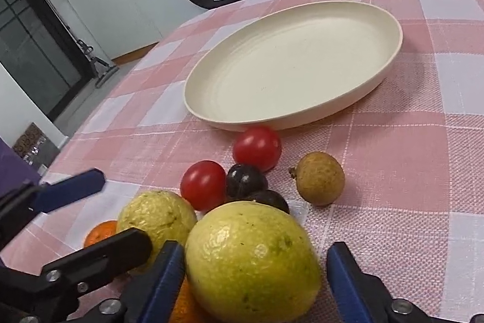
Determine the physical width of the brown fruit @ (318, 176).

Maybe 2.5 cm.

Which is nearer in depth, the cream round plate @ (304, 62) or the large yellow-green round fruit @ (253, 268)?

The large yellow-green round fruit is nearer.

Next: the brown fruit @ (318, 176) or the red cherry tomato @ (258, 147), which is closer to the camera?

The brown fruit is nearer.

